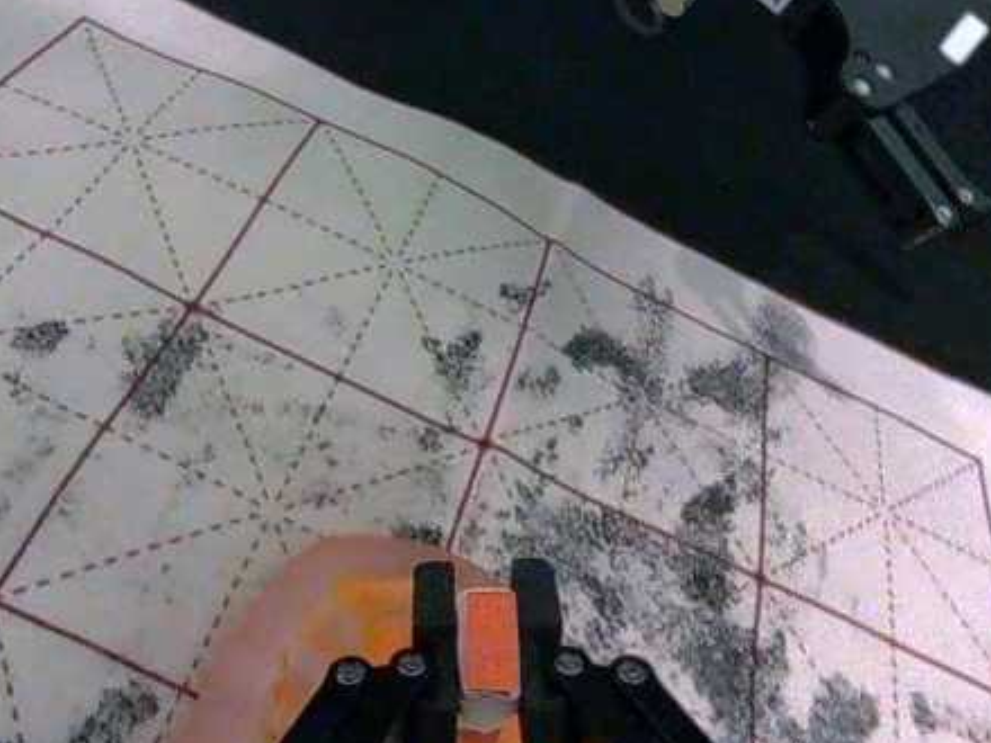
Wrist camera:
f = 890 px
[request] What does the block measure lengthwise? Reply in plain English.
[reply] It's 2.4 cm long.
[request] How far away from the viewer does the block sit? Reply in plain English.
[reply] Roughly 14.9 cm from the viewpoint.
